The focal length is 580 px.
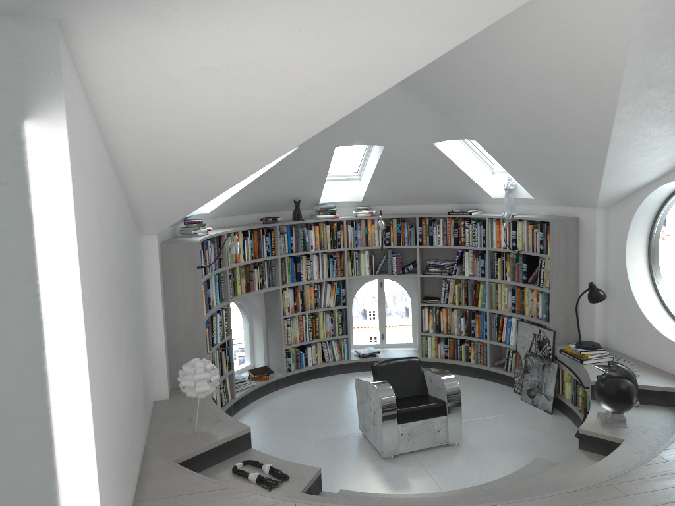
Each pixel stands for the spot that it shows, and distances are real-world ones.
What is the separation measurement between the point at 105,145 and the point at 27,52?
3.48 feet

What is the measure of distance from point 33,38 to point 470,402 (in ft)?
18.7

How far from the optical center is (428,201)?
7.69m

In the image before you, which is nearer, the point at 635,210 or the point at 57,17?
the point at 57,17

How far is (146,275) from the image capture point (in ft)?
16.6

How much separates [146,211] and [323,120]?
1792mm

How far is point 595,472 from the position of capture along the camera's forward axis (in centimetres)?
402

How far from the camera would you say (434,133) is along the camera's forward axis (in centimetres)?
626

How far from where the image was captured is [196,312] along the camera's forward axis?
5.44 m

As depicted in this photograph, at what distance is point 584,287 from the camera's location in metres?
6.28

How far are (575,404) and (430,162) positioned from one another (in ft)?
9.93

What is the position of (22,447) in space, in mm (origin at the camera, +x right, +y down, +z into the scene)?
(-1339, 901, 2480)

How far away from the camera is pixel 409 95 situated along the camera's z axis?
5.76 metres

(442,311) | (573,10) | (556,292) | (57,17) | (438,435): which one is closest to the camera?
(57,17)

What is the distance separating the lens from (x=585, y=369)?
219 inches

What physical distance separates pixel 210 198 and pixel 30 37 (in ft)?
7.06

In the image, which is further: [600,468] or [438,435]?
[438,435]

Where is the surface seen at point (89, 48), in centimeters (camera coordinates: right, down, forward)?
(-109, -82, 257)

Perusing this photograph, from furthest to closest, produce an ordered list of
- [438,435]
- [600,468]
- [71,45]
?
[438,435] > [600,468] > [71,45]

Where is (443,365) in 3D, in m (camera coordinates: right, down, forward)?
(1.37, 1.68, 7.57)

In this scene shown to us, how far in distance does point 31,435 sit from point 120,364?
94 cm

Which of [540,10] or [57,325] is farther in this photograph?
[540,10]

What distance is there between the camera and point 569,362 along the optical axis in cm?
601
